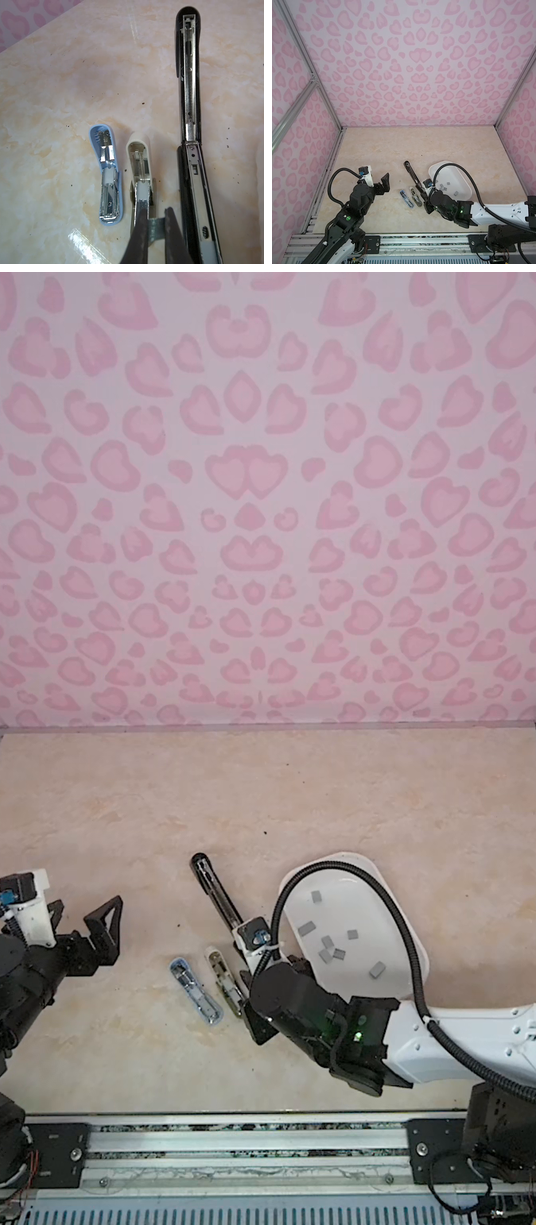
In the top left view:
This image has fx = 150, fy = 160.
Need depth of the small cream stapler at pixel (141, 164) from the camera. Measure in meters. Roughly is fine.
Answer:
0.15 m.
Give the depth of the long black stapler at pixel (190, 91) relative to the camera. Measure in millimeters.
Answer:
160 mm.
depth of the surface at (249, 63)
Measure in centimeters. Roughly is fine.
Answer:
24 cm.
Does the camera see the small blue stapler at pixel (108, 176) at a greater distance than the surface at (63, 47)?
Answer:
No.
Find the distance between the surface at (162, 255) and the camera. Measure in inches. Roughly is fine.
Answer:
6 in.
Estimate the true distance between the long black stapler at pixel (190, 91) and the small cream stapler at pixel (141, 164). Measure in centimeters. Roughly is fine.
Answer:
9 cm.
